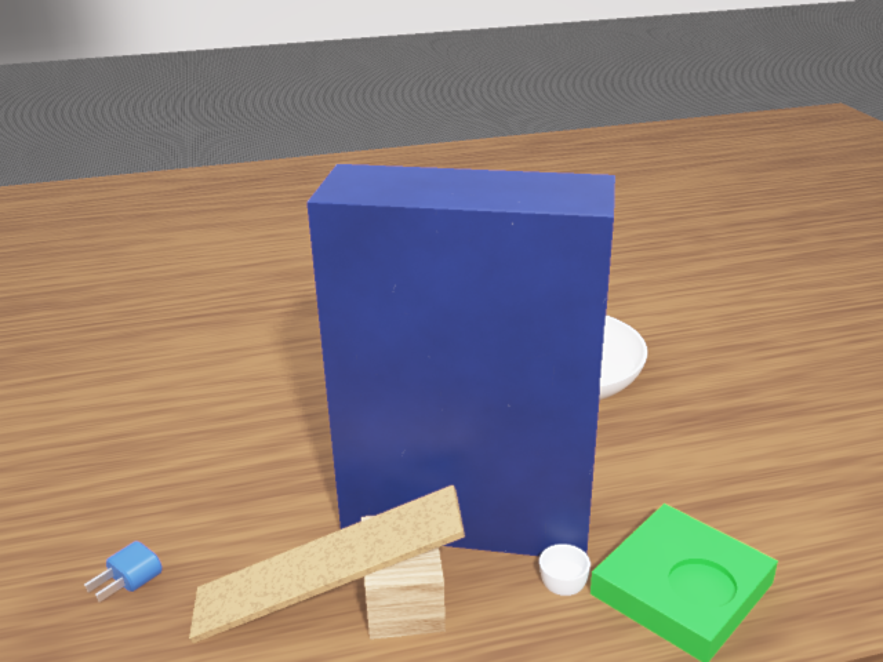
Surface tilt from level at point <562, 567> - 2 degrees
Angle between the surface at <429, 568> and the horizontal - 0 degrees
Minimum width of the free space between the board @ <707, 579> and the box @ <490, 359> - 0.018 metres
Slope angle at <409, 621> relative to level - 90 degrees
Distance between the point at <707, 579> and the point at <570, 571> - 0.084 metres
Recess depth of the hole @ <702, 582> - 0.005 metres
